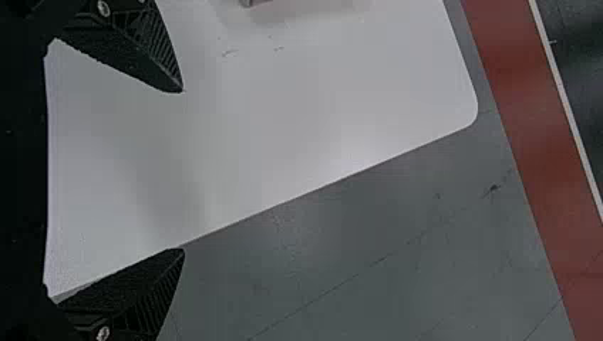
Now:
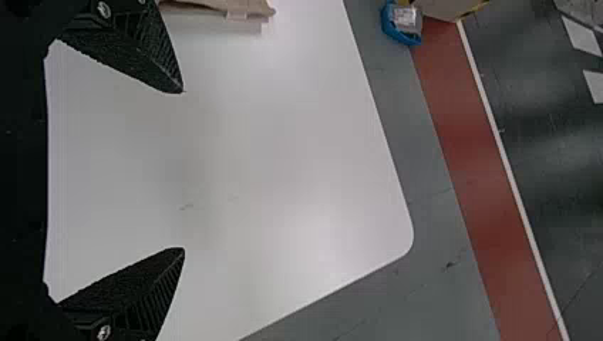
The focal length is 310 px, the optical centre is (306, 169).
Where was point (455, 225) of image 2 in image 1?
[499, 147]
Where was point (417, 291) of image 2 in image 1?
[460, 214]
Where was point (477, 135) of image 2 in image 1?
[523, 49]
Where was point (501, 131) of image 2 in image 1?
[552, 42]
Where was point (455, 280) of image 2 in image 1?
[500, 202]
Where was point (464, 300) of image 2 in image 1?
[509, 222]
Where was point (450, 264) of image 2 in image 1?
[494, 187]
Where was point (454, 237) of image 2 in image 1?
[498, 160]
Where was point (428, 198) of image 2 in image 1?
hidden
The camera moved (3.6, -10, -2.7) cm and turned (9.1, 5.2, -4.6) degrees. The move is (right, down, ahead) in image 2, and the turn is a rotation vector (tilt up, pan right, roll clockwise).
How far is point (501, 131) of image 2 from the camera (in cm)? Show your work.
Same point in image 1: (552, 42)
Lens distortion: small
Without the rotation = (552, 42) rotated by (-9.1, -5.2, 4.6) degrees = (506, 119)
Disparity in y = 119 - 131 = -12 px
Pixels from centre = 119 - 169 = -50 px
Depth = (focal length * move down - pixels from centre * move ahead) / disparity = (310 * (-10) - (-50) * (-2.7)) / (-12) = (-3100 - 135) / (-12) = -3235 / (-12) = 269.6 cm
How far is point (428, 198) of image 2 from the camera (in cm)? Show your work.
Same point in image 1: hidden, so can't triangulate
Estimated depth: about 185.8 cm
